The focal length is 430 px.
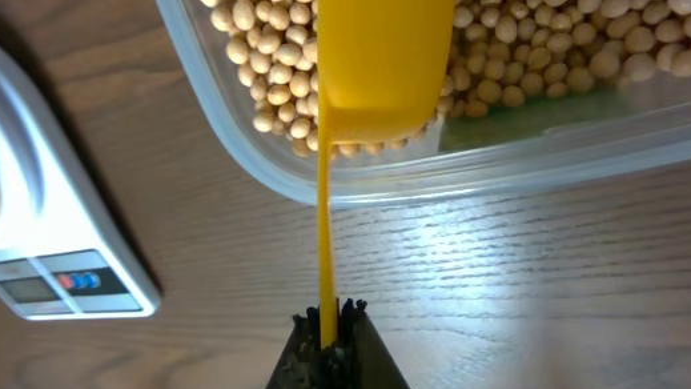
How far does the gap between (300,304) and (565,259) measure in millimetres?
144

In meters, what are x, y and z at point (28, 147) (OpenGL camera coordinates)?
(-0.176, 0.026, -0.228)

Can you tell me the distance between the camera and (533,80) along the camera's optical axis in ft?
0.416

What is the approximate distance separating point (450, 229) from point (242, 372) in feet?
0.632

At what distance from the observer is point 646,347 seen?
20.4cm

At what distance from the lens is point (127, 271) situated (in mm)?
267

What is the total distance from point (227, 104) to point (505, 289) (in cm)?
15.8

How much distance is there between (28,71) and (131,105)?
72 mm

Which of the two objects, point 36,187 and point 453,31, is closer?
point 453,31

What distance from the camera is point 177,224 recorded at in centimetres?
25.8

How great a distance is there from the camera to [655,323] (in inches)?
7.77

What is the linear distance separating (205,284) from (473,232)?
0.170 metres

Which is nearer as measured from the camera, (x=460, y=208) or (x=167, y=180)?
(x=460, y=208)

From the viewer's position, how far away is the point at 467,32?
0.430 feet

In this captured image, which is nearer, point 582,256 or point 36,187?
point 582,256

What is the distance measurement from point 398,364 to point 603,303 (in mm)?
113

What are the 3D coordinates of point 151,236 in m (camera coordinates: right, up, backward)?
(-0.125, -0.027, -0.270)

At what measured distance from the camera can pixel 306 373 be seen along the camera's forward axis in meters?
0.068

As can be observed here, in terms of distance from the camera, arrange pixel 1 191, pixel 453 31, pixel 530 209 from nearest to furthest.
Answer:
pixel 453 31
pixel 530 209
pixel 1 191

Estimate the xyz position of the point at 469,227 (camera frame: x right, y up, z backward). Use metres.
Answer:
(0.057, -0.015, -0.203)

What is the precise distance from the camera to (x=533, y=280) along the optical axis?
0.674ft

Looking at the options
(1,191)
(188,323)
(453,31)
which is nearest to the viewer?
(453,31)

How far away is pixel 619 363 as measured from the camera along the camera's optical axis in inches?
8.33
